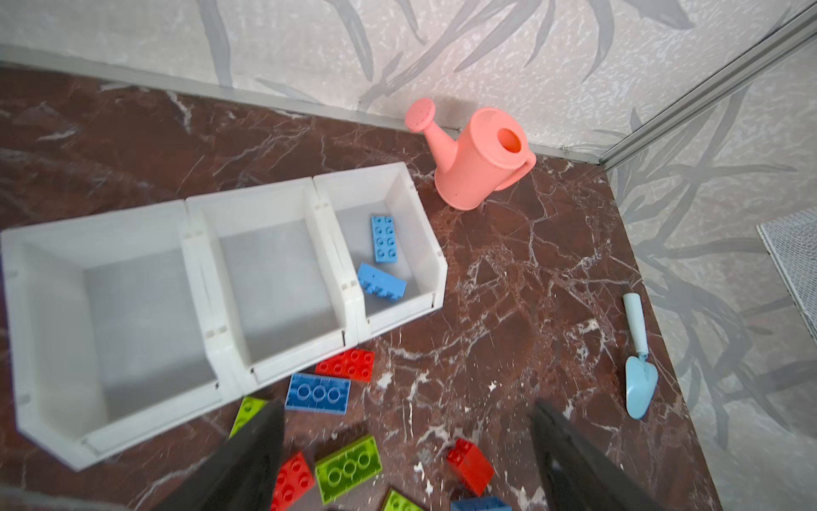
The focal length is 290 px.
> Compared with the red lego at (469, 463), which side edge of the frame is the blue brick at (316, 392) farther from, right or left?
right
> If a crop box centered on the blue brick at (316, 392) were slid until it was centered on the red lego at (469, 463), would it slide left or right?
right
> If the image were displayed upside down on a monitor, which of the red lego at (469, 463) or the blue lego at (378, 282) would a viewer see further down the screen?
the blue lego
